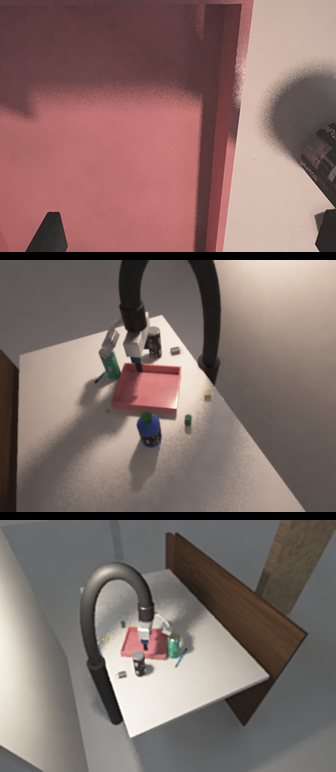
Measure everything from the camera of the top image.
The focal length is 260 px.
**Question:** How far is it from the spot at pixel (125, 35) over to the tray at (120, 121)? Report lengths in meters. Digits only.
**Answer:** 0.058

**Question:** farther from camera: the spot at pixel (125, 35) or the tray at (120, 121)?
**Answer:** tray at (120, 121)

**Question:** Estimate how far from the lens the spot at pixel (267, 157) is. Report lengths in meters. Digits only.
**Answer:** 0.206

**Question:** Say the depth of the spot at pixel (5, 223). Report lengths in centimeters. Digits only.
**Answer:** 22.5

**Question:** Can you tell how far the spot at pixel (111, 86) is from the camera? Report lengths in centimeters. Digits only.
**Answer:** 17.4

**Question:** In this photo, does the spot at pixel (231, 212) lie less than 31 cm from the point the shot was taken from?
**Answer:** yes

